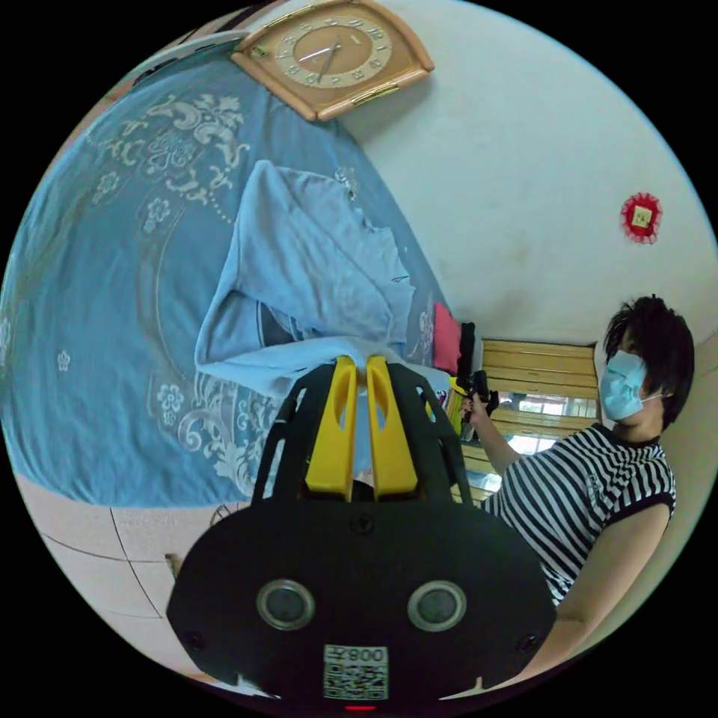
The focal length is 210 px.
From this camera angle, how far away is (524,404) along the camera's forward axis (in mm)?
2089

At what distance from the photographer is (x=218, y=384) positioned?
0.361 meters

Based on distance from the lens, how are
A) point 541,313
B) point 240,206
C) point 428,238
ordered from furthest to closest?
1. point 541,313
2. point 428,238
3. point 240,206

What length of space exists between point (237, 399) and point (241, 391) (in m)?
0.020

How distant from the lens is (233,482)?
379 mm

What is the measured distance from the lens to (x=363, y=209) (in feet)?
2.234

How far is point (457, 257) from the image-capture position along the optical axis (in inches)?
48.50

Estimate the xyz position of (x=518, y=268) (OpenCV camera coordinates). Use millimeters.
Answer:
(1086, -680, 1137)

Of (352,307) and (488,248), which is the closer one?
(352,307)

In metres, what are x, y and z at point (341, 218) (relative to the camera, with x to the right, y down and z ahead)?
(-0.075, -0.489, 0.594)

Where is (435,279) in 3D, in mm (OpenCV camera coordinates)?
(553, -662, 1485)

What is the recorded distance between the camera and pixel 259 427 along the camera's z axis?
0.440 meters

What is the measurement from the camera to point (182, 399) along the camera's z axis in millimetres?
298

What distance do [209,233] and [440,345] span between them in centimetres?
145.8

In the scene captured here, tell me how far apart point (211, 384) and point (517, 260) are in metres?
1.689

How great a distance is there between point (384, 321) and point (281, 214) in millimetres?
540

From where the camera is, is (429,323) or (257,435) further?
(429,323)

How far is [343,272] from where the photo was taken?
24.60 inches

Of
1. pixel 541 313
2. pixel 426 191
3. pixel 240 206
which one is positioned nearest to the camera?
pixel 240 206

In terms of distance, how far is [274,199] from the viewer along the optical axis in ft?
1.257

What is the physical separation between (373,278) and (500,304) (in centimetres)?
151.6

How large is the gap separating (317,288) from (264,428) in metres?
0.381

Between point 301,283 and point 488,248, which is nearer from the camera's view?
point 301,283
